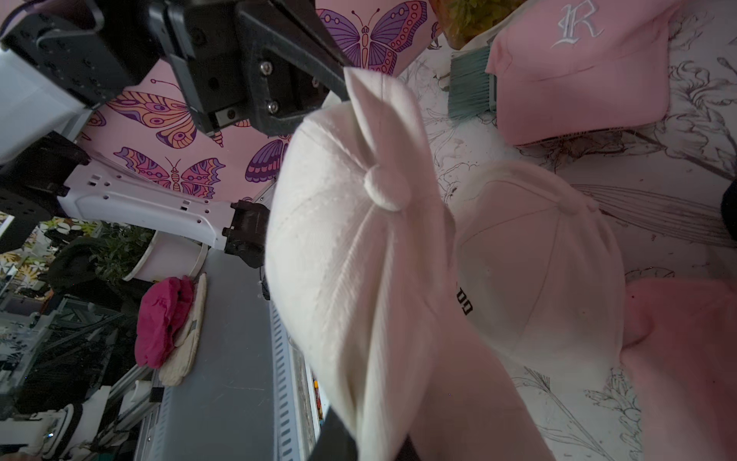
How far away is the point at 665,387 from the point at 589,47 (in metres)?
0.299

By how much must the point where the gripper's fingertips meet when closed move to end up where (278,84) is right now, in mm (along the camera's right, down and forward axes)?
(-50, -129, 58)

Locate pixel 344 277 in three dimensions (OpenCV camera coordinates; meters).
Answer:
(-0.005, 0.013, 0.069)

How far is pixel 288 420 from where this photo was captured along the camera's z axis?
0.382 metres

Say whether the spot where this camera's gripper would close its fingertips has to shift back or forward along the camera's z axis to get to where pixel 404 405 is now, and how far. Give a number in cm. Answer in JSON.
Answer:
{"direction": "back", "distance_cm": 3.5}

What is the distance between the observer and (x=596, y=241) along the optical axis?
0.178m

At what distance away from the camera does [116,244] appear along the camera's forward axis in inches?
25.87

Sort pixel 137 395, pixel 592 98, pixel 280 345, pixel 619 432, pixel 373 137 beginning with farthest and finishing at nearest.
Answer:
pixel 137 395 > pixel 280 345 > pixel 592 98 > pixel 619 432 > pixel 373 137

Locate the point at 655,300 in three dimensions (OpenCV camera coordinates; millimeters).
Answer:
(223, 53, 197)

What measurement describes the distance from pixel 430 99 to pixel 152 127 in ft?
2.015

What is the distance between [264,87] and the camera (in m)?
0.151

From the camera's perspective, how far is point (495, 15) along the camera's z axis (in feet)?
1.452

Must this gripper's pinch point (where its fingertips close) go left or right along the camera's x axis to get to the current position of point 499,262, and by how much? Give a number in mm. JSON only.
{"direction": "right", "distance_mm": 111}

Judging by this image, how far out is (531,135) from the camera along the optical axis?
302 millimetres

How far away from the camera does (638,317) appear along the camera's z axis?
0.192 metres

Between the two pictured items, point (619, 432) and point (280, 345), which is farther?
point (280, 345)

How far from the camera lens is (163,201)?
36.5cm

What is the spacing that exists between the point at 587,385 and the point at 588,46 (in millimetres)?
311

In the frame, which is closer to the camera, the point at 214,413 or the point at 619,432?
the point at 619,432

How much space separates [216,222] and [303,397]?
10.91 inches

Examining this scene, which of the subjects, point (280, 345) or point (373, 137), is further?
point (280, 345)

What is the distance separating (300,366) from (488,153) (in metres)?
0.415

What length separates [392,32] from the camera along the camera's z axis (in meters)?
0.606

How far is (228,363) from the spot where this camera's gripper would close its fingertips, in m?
0.546

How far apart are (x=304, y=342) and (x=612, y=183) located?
0.346m

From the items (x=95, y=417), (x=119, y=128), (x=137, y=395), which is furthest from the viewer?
(x=95, y=417)

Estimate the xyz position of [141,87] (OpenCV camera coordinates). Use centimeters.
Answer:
(-45.9, -26.9, 53.7)
